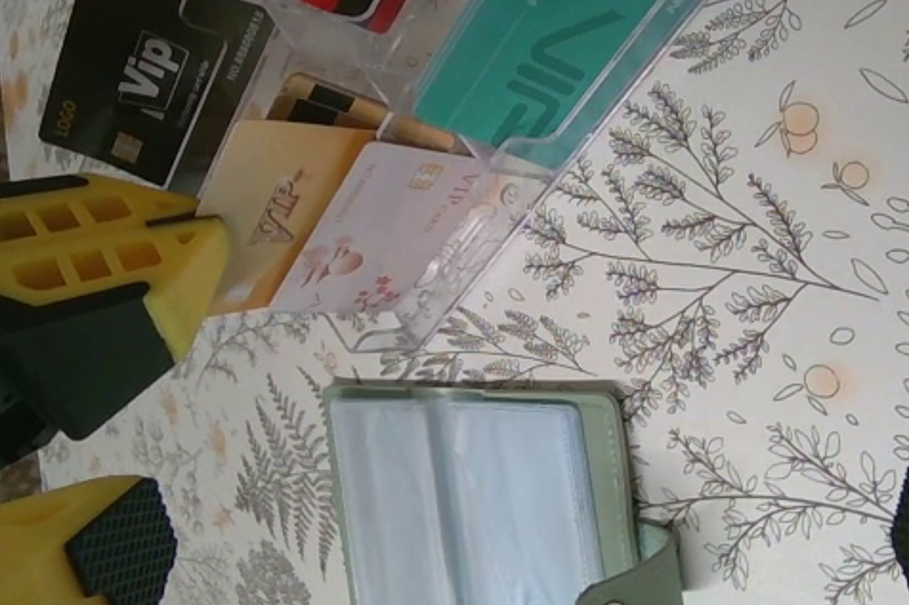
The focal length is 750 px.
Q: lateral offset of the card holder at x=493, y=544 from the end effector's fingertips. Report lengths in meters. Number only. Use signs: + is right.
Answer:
-0.011
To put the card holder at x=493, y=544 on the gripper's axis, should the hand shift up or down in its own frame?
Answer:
down
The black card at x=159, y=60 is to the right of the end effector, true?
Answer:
no
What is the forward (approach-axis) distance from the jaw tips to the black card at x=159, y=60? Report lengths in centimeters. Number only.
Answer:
15.5
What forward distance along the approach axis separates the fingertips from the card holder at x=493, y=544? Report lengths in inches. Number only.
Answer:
4.8
